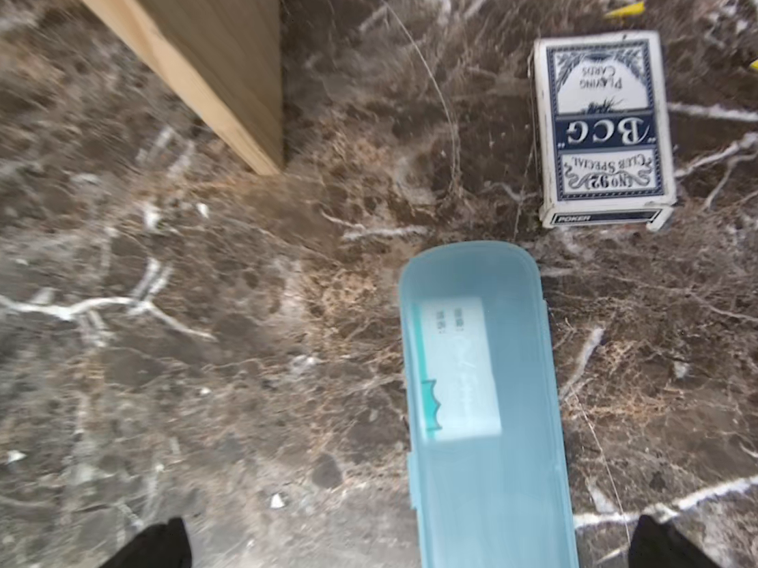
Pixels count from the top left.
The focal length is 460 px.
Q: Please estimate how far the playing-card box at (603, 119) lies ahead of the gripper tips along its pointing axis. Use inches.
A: 7.5
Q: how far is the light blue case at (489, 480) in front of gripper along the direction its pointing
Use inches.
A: 3.9
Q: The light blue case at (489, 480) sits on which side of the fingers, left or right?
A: right
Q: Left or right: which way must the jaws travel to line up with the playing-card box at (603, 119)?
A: right
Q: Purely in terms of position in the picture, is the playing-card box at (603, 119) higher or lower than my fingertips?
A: higher
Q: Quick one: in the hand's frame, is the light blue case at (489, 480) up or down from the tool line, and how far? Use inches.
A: down by 3.7
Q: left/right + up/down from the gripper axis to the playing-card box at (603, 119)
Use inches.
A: right by 4.1 / up by 2.0
